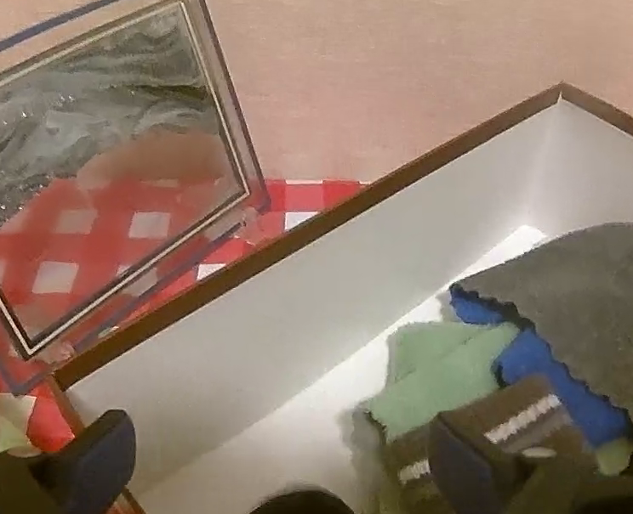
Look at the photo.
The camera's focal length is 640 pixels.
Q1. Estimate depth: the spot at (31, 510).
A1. Approximately 7.7 centimeters

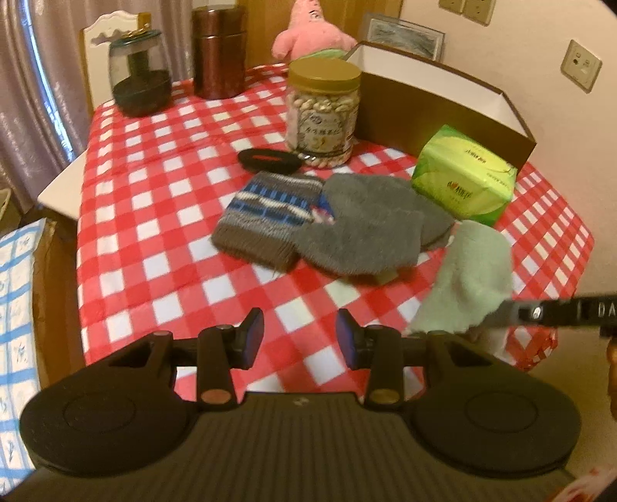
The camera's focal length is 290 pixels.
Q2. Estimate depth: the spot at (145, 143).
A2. Approximately 40.5 centimeters

